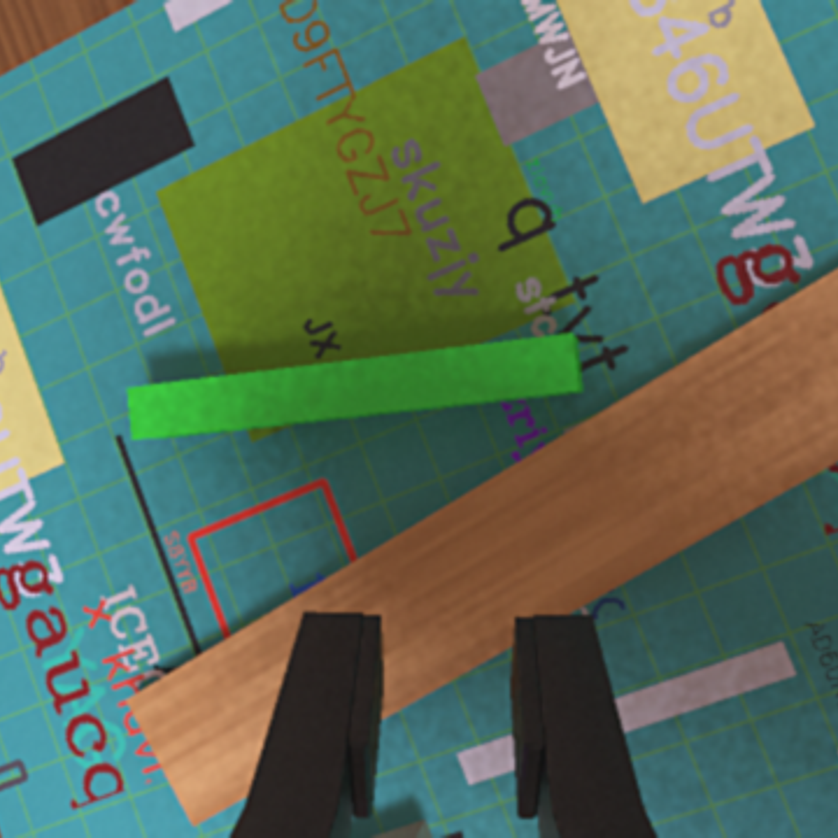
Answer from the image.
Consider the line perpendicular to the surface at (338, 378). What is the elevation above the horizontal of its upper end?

90 degrees

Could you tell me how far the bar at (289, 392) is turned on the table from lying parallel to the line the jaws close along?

7 degrees

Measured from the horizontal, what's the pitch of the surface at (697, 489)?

0 degrees

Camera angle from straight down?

14 degrees

